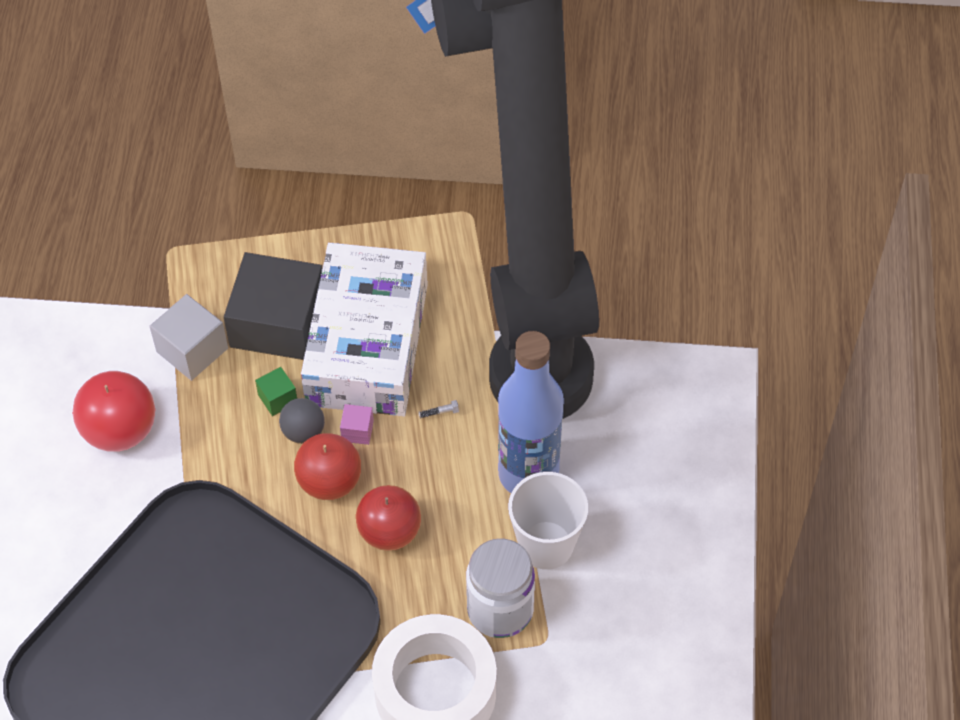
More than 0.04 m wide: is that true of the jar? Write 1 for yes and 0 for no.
1

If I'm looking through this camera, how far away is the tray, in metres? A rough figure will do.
Close to 1.8 m.

